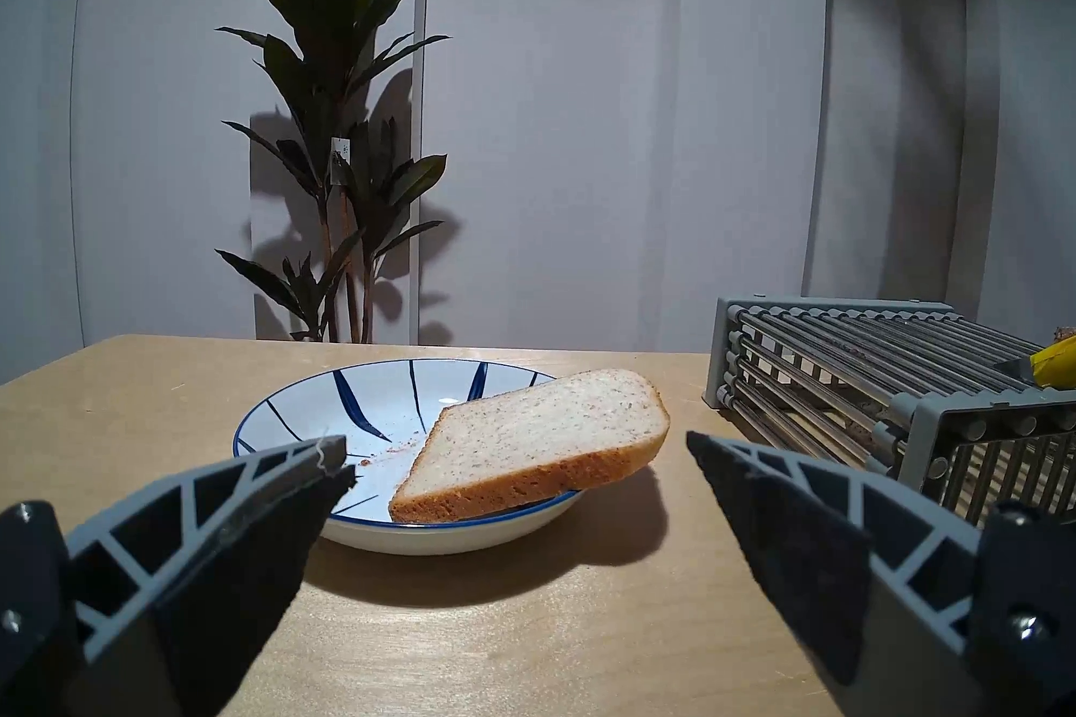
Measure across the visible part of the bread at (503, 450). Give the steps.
Physical span ≈ 13.2 cm
Edges: (407, 476), (665, 409)
Span in the image = √((665 − 407)² + (476 − 409)²) = 267 px
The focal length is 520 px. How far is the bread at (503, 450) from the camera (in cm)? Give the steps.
Distance from the camera = focal length × physical span / span in the image = 520 × 13.2 / 267 = 25.7 cm
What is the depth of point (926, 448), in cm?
19.1
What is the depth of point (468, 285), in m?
1.822
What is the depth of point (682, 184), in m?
1.612
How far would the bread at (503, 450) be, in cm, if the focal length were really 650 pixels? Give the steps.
Distance from the camera = focal length × physical span / span in the image = 650 × 13.2 / 267 = 32.1 cm
